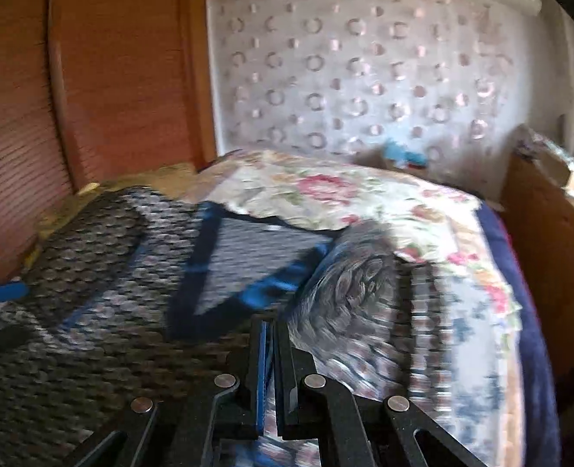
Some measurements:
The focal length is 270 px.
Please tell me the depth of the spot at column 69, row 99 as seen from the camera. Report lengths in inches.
22.4in
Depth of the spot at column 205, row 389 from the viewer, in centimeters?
6.5cm
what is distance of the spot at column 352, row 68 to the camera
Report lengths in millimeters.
1610mm
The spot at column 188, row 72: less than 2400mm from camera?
yes
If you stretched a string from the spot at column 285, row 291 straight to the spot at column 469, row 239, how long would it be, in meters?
0.909m
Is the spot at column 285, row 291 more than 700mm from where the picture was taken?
no
